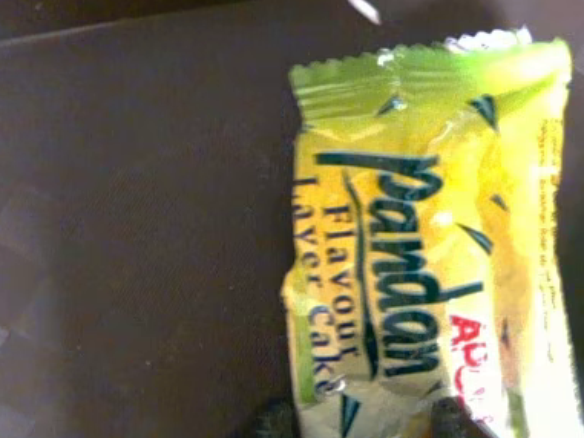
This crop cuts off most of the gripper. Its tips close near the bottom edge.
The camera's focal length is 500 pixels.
Query: Do we move right or left to line up with the yellow-green snack wrapper?
Result: Right.
Query: From the wrist camera's point of view, how high or low is the yellow-green snack wrapper relative to the gripper's aim?
Result: Up 29 mm.
